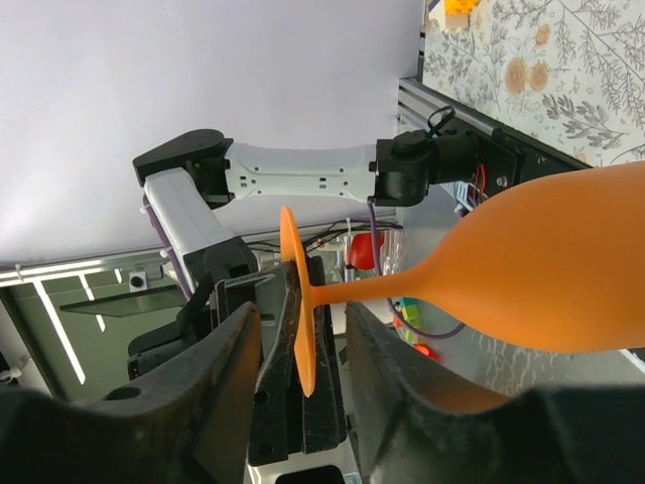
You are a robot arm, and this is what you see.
Is the spot at pixel (474, 85) nearer to the point the photo was taken from than the spot at pixel (323, 29)? (Y/N) -> Y
Measure the spot at pixel (474, 85) to the spot at pixel (620, 261), straight line. -> 48.4 cm
Could you work out the distance between the spot at pixel (635, 230) and the spot at pixel (177, 332)? -> 29.5 cm
how far away is the spot at pixel (480, 46) from the spot at pixel (615, 153) -> 25.2 cm
